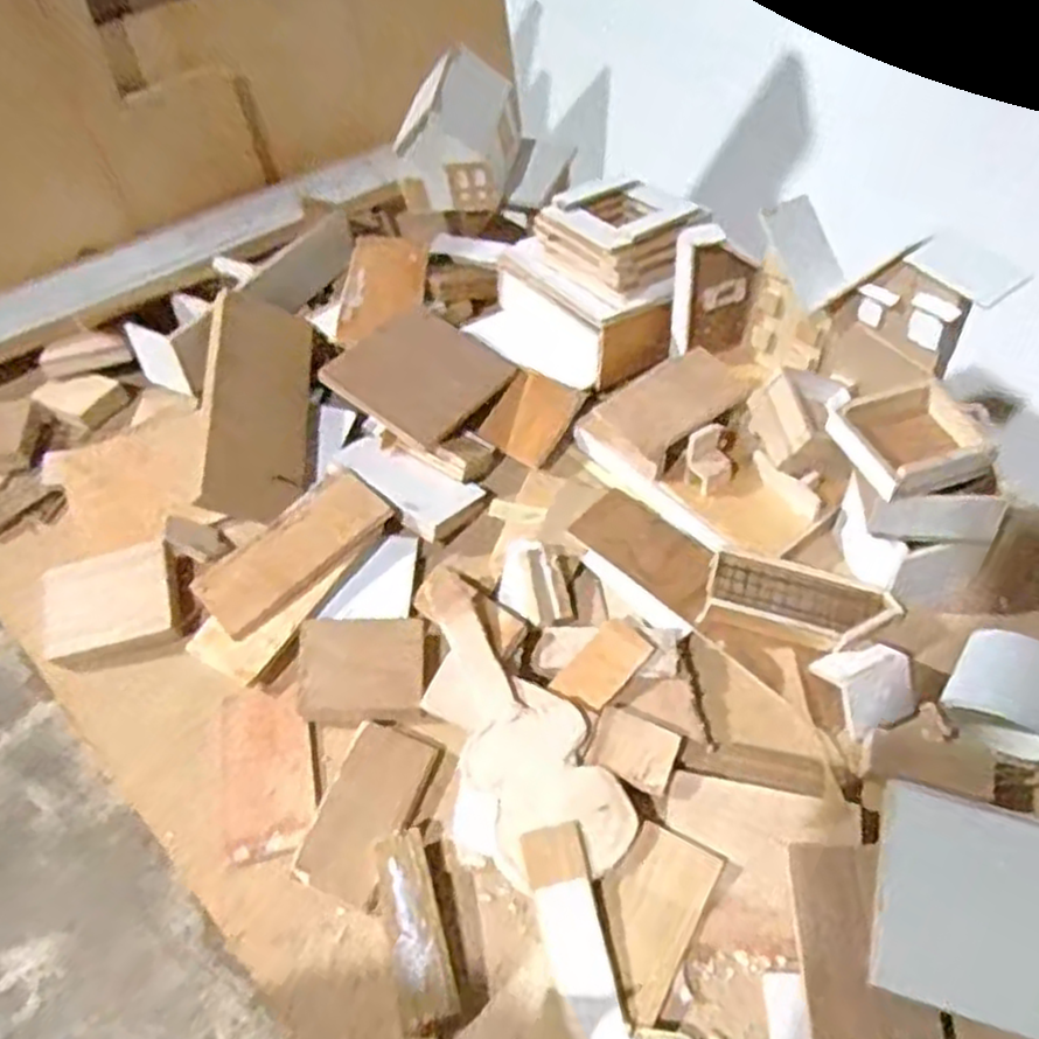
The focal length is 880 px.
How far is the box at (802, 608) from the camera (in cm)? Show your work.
Edge pixels: (711, 561), (902, 614)
Real size ≈ 11.8 cm
Apparent size = √((902 - 711)² + (614 - 561)²) = 198 px
Depth = focal length × real size / apparent size = 880 × 11.8 / 198 = 52.4 cm
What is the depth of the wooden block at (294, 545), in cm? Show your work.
Edge pixels: (209, 616), (373, 490)
Real size ≈ 13.3 cm
Apparent size = √((373 - 209)² + (616 - 490)²) = 207 px
Depth = focal length × real size / apparent size = 880 × 13.3 / 207 = 56.5 cm
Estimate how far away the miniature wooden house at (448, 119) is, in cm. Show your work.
Edge pixels: (459, 46), (458, 212)
Real size ≈ 13.2 cm
Apparent size = √((459 - 458)² + (212 - 46)²) = 166 px
Depth = focal length × real size / apparent size = 880 × 13.2 / 166 = 70.0 cm
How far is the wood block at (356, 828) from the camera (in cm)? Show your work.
Edge pixels: (401, 730), (326, 894)
Real size ≈ 9.8 cm
Apparent size = √((401 - 326)² + (894 - 730)²) = 180 px
Depth = focal length × real size / apparent size = 880 × 9.8 / 180 = 47.9 cm
